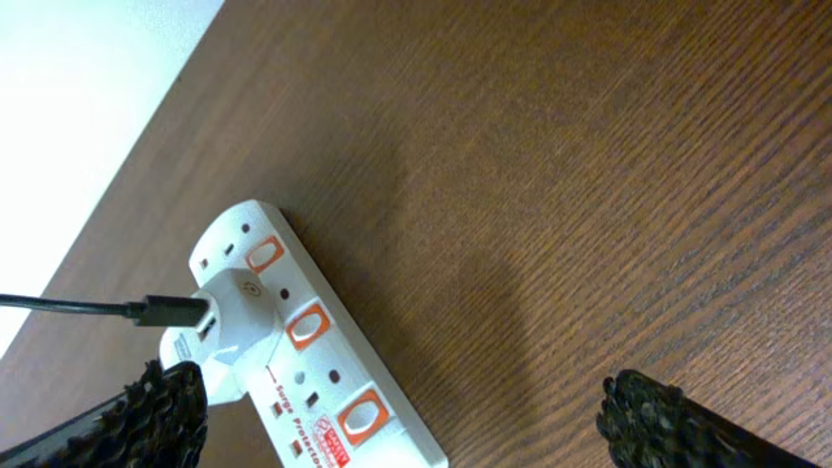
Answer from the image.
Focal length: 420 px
distance from fingertips to the red-rimmed switches at pixel (308, 325) ... 13.6cm
